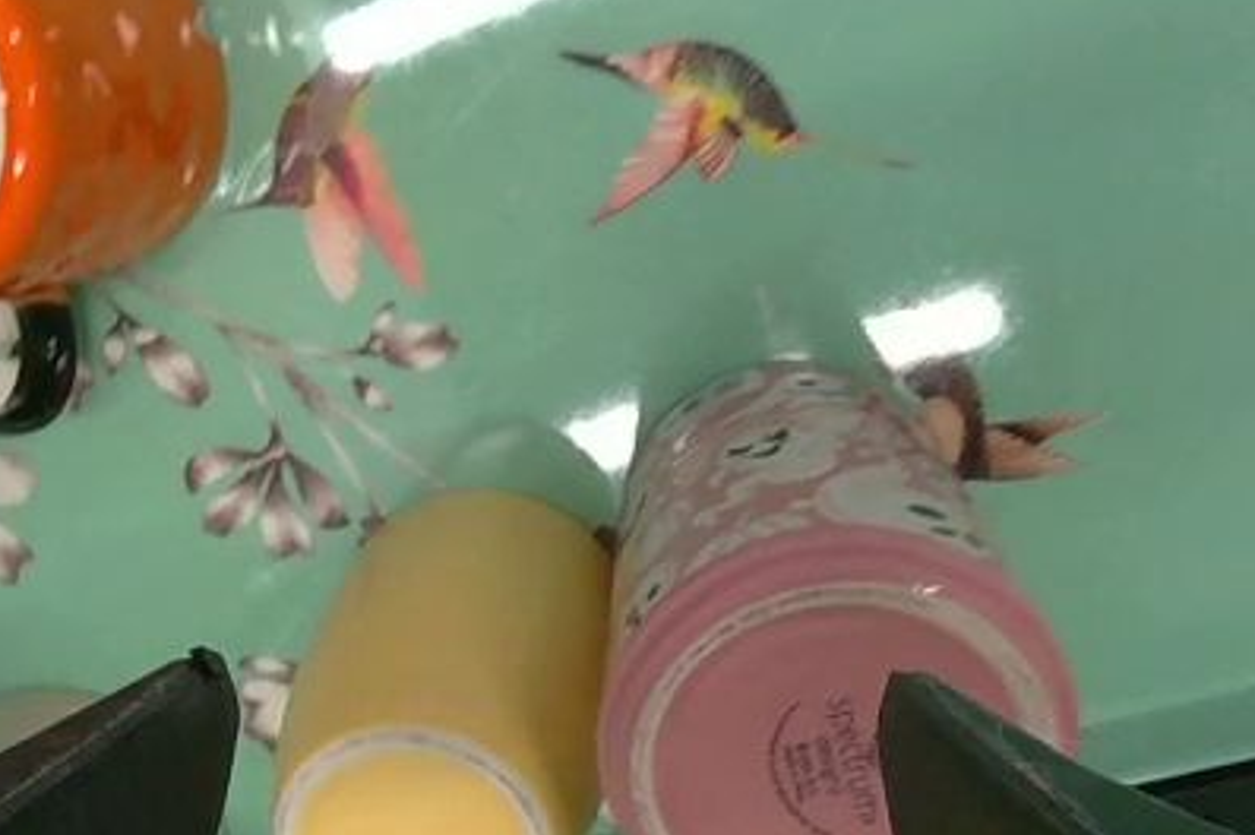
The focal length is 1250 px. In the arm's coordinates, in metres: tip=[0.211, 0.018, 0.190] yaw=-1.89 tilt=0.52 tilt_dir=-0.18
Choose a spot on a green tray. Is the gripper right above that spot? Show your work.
Green tray: at (1168, 191)
Going straight down, the gripper lands at: (637, 370)
Offset right in the picture ≈ 0.123 m
Offset up in the picture ≈ 0.045 m
Picture right, in the arm's axes = (cos(yaw), sin(yaw)) = (cos(-1.89), sin(-1.89)) = (-0.314, -0.949)
Picture up, in the arm's axes = (-sin(yaw), cos(yaw)) = (0.949, -0.314)
Move = offset right × picture right + offset up × picture up = 0.123 × (-0.314, -0.949) + 0.045 × (0.949, -0.314) = (0.004, -0.131) m
Goal = tip + move = (0.211, 0.018) + (0.004, -0.131) = (0.215, -0.113) m
Distance to move = √(0.004² + (-0.131)²) = 0.131 m
Lined up (within 0.02 m)? 0.131 ≥ 0.02, so no
